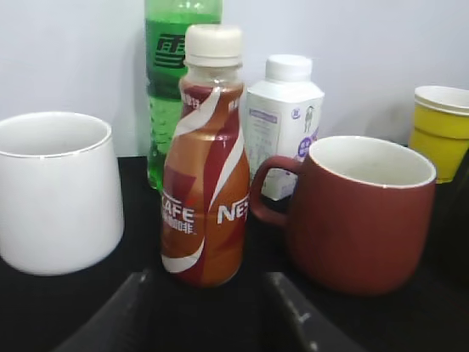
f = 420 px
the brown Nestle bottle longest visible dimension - 0.156 m
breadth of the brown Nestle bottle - 0.047 m
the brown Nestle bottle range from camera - 0.237 m
